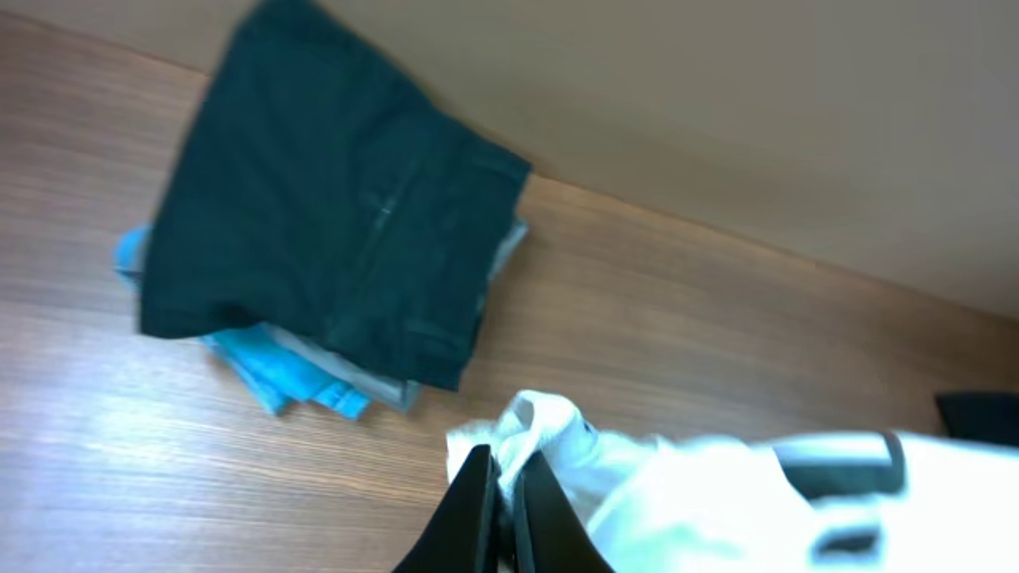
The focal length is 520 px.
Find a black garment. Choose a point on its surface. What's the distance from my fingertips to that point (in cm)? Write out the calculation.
Where the fingertips would meet: at (504, 471), depth ~ 9.5 cm
Black garment: at (330, 229), depth ~ 38.4 cm
Forward = object depth - fingertip depth = 38.4 - 9.5 = 28.9 cm
Right of the fingertips ~ -13.2 cm
Down from the fingertips ~ -7.7 cm
Total distance = sqrt(forward**2 + right**2 + down**2) = sqrt(28.9**2 + (-13.2)**2 + (-7.7)**2) = 32.7 cm
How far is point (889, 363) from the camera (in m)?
0.71
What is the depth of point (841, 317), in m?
0.71
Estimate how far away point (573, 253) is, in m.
0.60
